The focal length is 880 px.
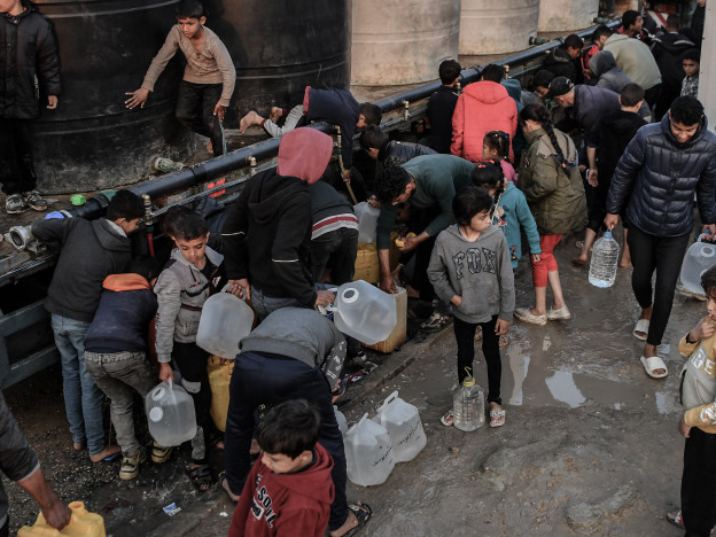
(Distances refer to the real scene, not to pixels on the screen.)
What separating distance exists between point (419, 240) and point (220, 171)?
1456mm

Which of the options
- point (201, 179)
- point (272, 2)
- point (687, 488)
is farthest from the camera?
point (272, 2)

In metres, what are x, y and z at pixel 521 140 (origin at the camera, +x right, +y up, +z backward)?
(1.38, 1.08, -7.30)

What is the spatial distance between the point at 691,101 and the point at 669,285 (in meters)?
1.21

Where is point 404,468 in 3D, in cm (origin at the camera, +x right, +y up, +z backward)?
(26, -109, -491)

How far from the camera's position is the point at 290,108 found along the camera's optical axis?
24.2 ft

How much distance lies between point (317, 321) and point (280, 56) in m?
3.62

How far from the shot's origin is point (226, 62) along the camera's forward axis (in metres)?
6.07

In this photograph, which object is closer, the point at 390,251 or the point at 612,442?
the point at 612,442

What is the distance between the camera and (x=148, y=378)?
4.95 m

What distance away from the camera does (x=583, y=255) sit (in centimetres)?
727

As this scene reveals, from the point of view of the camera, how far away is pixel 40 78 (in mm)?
5492

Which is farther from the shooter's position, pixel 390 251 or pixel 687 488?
pixel 390 251

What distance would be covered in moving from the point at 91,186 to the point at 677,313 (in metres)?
4.31

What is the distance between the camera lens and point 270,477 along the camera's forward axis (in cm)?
326

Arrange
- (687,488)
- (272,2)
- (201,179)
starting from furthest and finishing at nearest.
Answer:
1. (272,2)
2. (201,179)
3. (687,488)

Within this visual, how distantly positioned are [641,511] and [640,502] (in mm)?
68

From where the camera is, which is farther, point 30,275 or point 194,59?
point 194,59

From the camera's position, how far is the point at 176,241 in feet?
15.6

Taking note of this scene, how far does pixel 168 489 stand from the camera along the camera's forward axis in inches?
200

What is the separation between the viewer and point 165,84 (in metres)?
6.20

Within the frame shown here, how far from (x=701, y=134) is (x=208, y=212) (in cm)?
322

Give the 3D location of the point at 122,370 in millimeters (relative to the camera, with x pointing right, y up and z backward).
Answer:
(-1243, -530, -4779)
